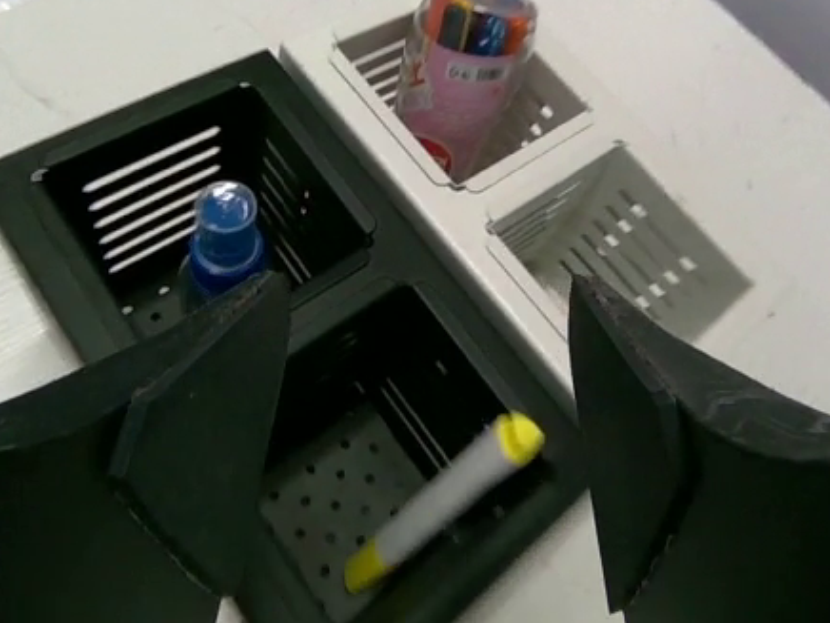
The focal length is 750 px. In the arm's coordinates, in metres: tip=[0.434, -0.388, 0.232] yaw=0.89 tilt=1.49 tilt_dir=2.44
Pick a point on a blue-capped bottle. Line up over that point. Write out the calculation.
Blue-capped bottle: at (227, 252)
Spot straight below the gripper: (309, 506)
Gap right in the picture ≈ -0.043 m
Gap up in the picture ≈ 0.041 m
Picture right, in the arm's axes = (cos(yaw), sin(yaw)) = (cos(0.89), sin(0.89)) = (0.629, 0.777)
Picture up, in the arm's axes = (-sin(yaw), cos(yaw)) = (-0.777, 0.629)
Move = gap right * picture right + gap up * picture up = -0.043 * (0.629, 0.777) + 0.041 * (-0.777, 0.629) = (-0.059, -0.008) m
Goal = tip + move = (0.434, -0.388) + (-0.059, -0.008) = (0.375, -0.396) m
Length of the move = sqrt((-0.059)^2 + (-0.008)^2) = 0.060 m
Already lined up (within 0.02 m)? 0.060 >= 0.02, so no
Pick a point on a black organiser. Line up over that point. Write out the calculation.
Black organiser: at (400, 370)
Spot straight below the gripper: (309, 506)
Gap right in the picture ≈ 0.023 m
Gap up in the picture ≈ 0.038 m
Picture right, in the arm's axes = (cos(yaw), sin(yaw)) = (cos(0.89), sin(0.89)) = (0.629, 0.777)
Picture up, in the arm's axes = (-sin(yaw), cos(yaw)) = (-0.777, 0.629)
Move = gap right * picture right + gap up * picture up = 0.023 * (0.629, 0.777) + 0.038 * (-0.777, 0.629) = (-0.015, 0.042) m
Goal = tip + move = (0.434, -0.388) + (-0.015, 0.042) = (0.419, -0.346) m
Length of the move = sqrt((-0.015)^2 + 0.042^2) = 0.045 m
Already lined up (within 0.02 m)? 0.045 >= 0.02, so no
